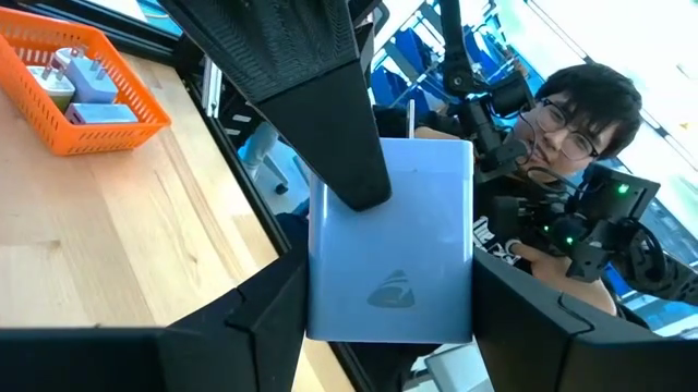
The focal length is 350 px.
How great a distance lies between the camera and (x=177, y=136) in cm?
49.1

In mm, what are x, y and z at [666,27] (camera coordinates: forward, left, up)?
(3039, -2729, 1494)

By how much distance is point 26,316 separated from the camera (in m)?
0.255

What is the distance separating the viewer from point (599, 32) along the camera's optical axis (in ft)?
11.175

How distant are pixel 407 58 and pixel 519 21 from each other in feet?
4.417

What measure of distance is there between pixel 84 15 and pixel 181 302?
43.7cm

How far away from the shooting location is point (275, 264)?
3.54 inches

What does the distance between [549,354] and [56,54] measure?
0.507m

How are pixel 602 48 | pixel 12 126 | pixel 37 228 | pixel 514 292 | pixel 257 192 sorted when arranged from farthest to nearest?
pixel 602 48
pixel 257 192
pixel 12 126
pixel 37 228
pixel 514 292

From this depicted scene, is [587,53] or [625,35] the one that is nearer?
[625,35]

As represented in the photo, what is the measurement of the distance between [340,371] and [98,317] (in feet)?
0.891

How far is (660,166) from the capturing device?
125.29 inches

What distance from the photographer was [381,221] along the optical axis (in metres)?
0.095

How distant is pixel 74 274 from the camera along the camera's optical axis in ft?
0.960

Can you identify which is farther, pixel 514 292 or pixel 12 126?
pixel 12 126

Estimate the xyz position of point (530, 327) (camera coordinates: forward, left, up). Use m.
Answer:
(0.069, -0.035, -0.025)

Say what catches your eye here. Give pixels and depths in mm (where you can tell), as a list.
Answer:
- block (389,249): 94 mm
- person (551,130)

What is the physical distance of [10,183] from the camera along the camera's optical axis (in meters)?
0.301
